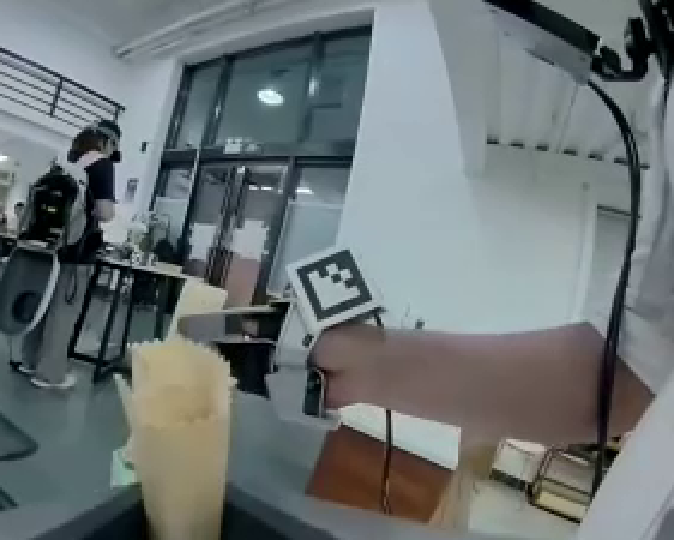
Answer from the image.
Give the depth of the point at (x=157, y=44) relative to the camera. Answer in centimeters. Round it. 551 centimeters
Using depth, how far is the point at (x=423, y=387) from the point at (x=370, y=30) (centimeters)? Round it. 559 centimeters
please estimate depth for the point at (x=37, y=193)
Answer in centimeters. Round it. 127 centimeters
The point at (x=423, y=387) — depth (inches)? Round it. 12 inches
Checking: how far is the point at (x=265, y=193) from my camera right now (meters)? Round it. 5.01 meters
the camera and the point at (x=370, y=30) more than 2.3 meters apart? Yes
